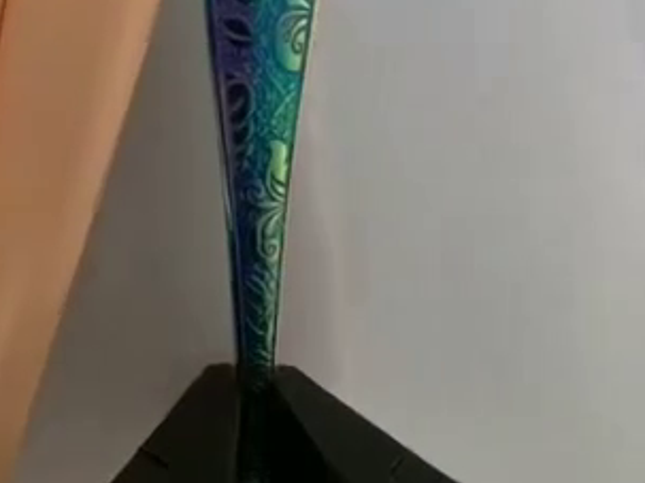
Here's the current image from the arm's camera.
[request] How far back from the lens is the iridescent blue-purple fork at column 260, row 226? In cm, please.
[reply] 8.9 cm
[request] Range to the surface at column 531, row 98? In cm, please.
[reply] 10.0 cm
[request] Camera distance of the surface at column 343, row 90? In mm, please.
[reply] 92 mm
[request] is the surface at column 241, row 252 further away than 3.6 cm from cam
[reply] yes
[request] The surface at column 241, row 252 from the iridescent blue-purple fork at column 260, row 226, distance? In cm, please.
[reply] 0.4 cm
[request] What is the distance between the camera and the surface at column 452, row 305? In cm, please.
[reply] 10.1 cm
